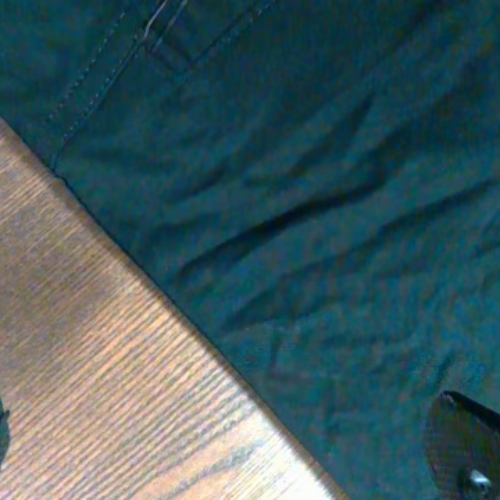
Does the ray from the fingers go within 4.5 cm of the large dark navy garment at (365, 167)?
no
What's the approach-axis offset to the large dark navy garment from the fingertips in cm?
13.2 cm
